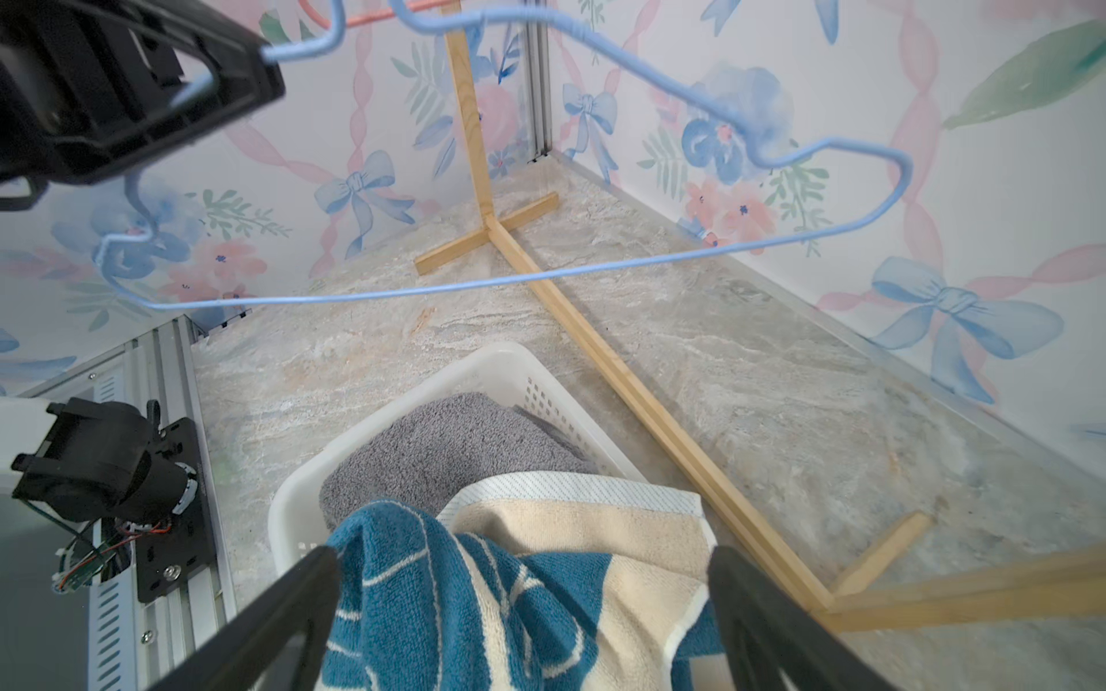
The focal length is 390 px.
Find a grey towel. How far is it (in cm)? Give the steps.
Location: (462, 440)
Endpoints: (322, 486), (542, 430)
Apparent size = √((542 − 322)² + (486 − 430)²) = 227 px
Actual size ≈ 16.7 cm
Depth = focal length × actual size / apparent size = 390 × 16.7 / 227 = 28.7 cm
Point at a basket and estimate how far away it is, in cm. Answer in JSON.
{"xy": [501, 370], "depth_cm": 39.5}
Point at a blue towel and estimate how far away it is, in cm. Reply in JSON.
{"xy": [455, 615], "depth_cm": 19.5}
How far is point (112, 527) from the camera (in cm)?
41.2
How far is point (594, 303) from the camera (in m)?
0.554
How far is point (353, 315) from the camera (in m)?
0.582
